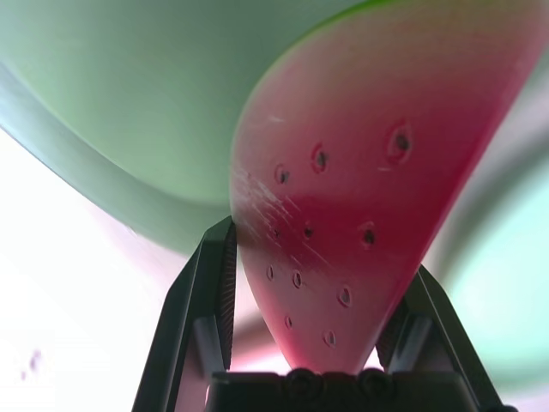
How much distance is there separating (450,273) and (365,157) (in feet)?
0.532

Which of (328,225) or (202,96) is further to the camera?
(202,96)

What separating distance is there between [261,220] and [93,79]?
82mm

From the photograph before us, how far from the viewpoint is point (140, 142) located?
0.136 metres

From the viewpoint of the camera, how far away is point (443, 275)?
0.198 metres

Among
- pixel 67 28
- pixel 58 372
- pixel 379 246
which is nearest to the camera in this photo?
pixel 379 246

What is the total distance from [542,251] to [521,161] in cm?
6.2

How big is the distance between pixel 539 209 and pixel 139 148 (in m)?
0.209

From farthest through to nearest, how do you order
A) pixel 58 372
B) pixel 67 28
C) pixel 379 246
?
pixel 58 372 > pixel 67 28 > pixel 379 246

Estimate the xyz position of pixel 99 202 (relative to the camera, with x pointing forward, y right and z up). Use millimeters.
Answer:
(143, -73, 1)

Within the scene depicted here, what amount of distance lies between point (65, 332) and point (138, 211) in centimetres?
7.6

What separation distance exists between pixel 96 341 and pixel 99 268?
0.044 meters

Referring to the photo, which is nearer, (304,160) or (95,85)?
(304,160)

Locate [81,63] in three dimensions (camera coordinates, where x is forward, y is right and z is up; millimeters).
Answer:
(121, -68, 52)

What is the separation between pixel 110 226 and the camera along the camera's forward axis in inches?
5.82

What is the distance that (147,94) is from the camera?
129mm

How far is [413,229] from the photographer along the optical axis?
67mm

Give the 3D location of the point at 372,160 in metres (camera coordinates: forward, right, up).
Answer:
(0.069, 0.021, 0.009)

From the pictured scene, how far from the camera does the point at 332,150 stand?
77 mm

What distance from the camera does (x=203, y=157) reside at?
14.4cm

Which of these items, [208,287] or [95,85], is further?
[95,85]

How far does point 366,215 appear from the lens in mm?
74

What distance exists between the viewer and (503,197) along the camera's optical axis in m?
0.181
